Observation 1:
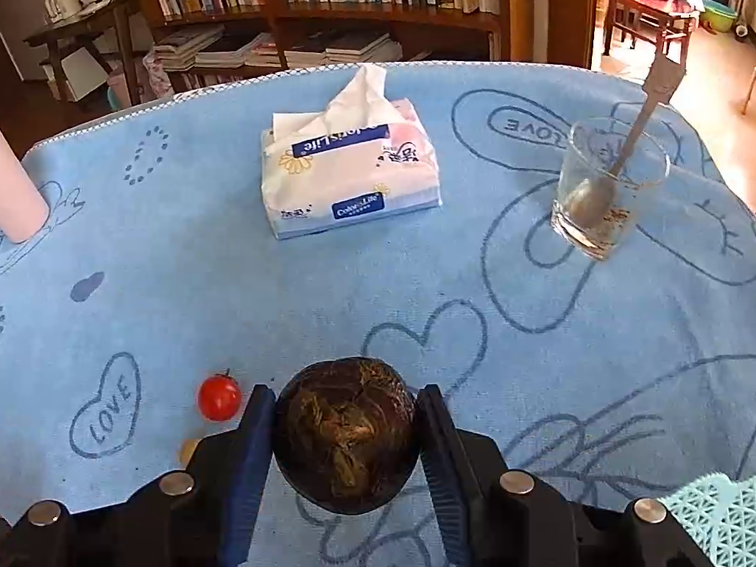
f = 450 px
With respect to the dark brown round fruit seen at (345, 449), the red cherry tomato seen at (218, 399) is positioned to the left in the frame.
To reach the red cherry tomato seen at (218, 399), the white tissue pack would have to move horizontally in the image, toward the left.
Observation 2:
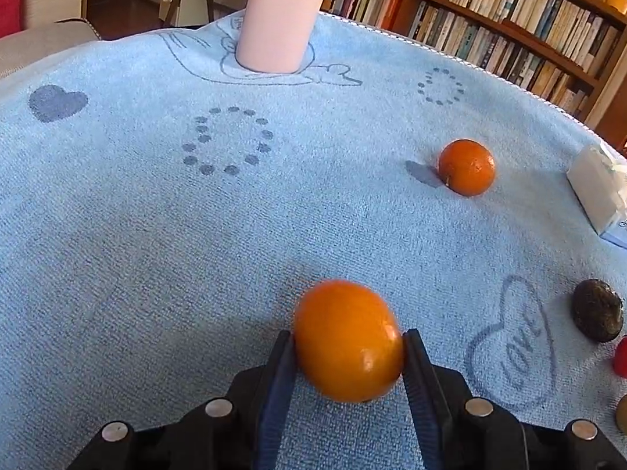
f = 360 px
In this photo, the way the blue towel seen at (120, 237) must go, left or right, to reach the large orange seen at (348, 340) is right.
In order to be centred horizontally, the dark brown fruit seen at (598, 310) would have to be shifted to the left.
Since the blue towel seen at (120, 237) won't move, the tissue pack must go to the left in the image to meet it.
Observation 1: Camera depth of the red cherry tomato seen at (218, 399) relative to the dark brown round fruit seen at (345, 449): farther.
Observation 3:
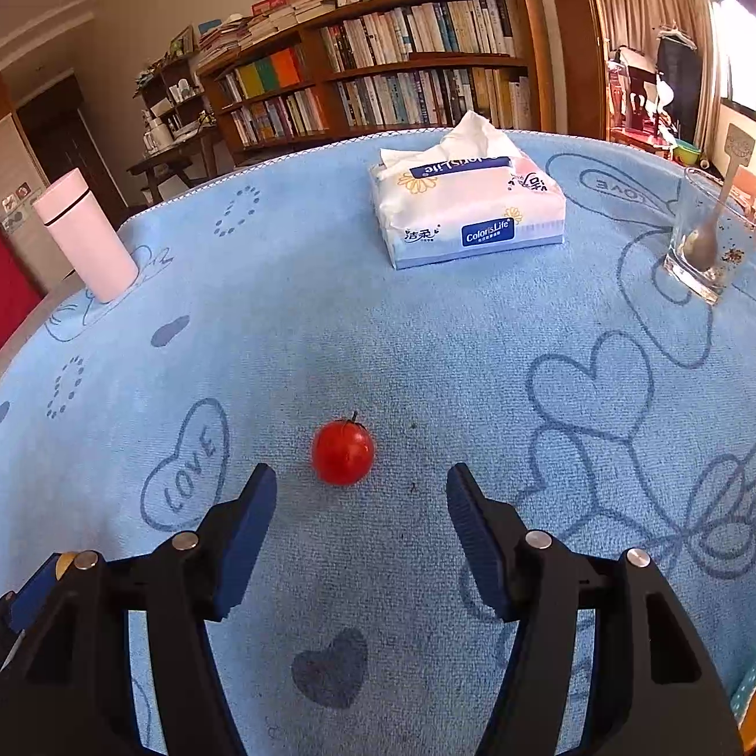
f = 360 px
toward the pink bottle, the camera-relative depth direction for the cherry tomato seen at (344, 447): farther
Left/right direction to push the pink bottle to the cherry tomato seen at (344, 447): right.
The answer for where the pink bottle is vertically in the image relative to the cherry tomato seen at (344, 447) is up.
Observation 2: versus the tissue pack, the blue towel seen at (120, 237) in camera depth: closer
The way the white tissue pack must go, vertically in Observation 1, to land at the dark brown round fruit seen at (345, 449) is down.
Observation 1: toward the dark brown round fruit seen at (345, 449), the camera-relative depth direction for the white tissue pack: closer
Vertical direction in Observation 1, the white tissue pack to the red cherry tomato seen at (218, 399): down.
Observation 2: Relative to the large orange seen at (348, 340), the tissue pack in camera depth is farther.
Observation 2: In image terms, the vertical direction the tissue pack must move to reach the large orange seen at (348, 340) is down.
